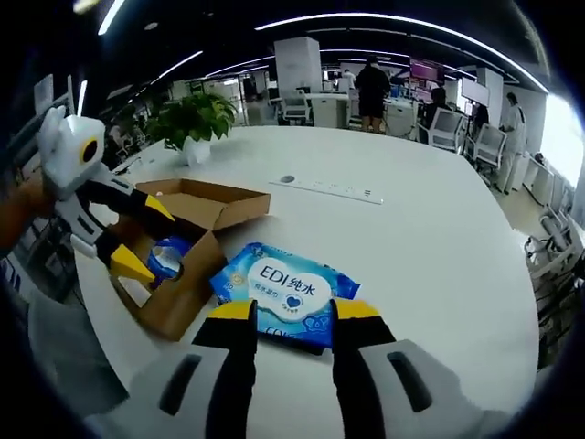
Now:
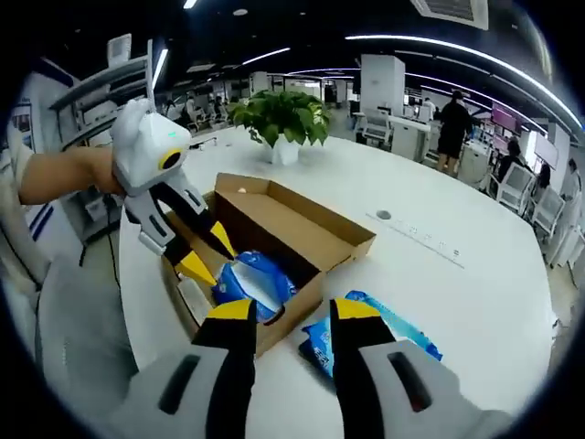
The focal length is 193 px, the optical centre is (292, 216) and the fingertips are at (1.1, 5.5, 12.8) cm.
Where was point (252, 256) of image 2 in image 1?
[168, 239]
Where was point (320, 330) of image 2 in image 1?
[222, 281]
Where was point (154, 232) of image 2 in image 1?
[82, 232]
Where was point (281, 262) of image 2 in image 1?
[191, 238]
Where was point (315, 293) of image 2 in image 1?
[211, 250]
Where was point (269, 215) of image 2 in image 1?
[180, 206]
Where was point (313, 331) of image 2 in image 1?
[215, 282]
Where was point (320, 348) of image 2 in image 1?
[224, 296]
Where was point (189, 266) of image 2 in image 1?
[122, 261]
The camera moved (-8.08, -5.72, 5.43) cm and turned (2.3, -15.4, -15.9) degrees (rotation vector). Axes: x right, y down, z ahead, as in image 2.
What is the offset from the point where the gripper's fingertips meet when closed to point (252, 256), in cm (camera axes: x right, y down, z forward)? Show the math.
Same point in image 1: (168, 239)
Lens distortion: too large to triangulate
Depth by eye ≈ 27.6 cm
Right of the camera ≈ -5.9 cm
Down from the camera ≈ 5.9 cm
Offset = (right, down, depth) - fingertips = (-5.9, 5.9, 27.6) - (1.1, 5.5, 12.8) = (-7.0, 0.4, 14.8) cm
Between the fingers? no
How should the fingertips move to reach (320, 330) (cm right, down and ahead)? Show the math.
Same point in image 1: (222, 281)
Lens distortion: too large to triangulate
Depth by eye ≈ 19.0 cm
Right of the camera ≈ 3.1 cm
Down from the camera ≈ 13.0 cm
Offset = (right, down, depth) - fingertips = (3.1, 13.0, 19.0) - (1.1, 5.5, 12.8) = (2.0, 7.5, 6.2) cm
Between the fingers? no
